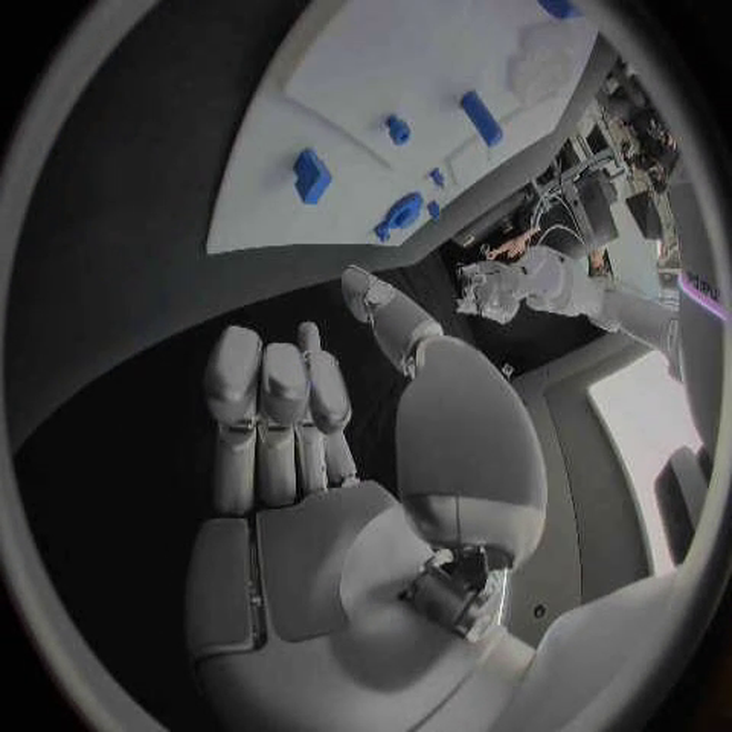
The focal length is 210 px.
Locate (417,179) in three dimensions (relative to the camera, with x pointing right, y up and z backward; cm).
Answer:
(7.1, 18.6, -21.1)

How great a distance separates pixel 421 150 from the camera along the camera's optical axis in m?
0.156

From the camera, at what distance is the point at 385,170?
0.549 feet

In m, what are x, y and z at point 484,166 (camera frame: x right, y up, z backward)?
(0.205, 0.264, -0.243)

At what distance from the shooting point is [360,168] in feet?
0.490

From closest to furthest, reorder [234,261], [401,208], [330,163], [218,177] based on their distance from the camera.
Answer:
[218,177] → [330,163] → [234,261] → [401,208]

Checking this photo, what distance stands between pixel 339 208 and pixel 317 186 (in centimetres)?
9.1

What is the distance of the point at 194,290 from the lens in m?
0.152

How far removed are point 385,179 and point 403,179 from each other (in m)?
0.032

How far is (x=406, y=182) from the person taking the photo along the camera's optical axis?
0.683 feet

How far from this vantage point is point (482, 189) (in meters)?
0.372

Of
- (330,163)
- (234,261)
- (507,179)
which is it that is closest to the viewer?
(330,163)

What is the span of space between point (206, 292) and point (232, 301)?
52 mm

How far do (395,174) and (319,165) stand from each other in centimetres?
11.8

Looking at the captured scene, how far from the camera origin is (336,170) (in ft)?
0.447

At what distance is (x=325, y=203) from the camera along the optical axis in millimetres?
170

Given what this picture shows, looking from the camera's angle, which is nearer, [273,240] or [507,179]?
[273,240]

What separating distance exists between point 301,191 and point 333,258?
8.20 inches

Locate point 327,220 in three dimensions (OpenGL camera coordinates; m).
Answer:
(-0.035, 0.125, -0.198)

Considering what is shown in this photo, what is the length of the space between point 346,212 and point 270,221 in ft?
0.305

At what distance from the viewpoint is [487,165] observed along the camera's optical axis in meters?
0.241

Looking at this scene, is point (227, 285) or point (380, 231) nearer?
point (227, 285)
